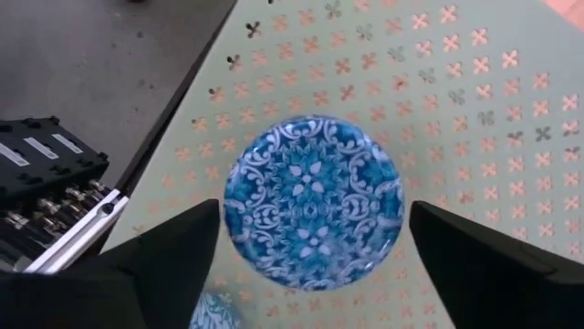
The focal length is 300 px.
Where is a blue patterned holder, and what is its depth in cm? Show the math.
Position in the image: (311, 201)
Edges: (252, 142), (375, 265)
Span in pixels = sqrt((375 - 252)^2 + (265 - 142)^2) = 174 px
Physical span ≈ 5.7 cm
Depth = focal length * physical span / span in pixels = 300 * 5.7 / 174 = 9.8 cm
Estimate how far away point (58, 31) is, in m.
1.081
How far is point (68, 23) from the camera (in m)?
1.073
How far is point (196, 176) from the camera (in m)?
0.140
